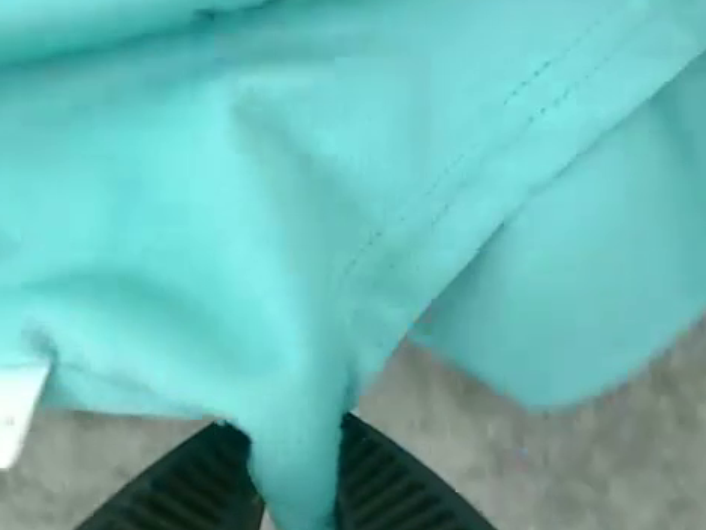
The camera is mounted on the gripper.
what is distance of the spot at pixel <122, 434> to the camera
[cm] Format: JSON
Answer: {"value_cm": 17.2}
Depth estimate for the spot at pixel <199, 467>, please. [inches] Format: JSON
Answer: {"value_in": 4.1}
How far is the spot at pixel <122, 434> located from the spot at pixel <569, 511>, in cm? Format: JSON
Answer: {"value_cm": 12.3}
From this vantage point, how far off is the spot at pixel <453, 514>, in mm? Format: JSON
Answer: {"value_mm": 96}
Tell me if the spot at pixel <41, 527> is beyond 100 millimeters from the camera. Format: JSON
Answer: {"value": true}
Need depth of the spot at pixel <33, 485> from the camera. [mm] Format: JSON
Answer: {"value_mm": 175}
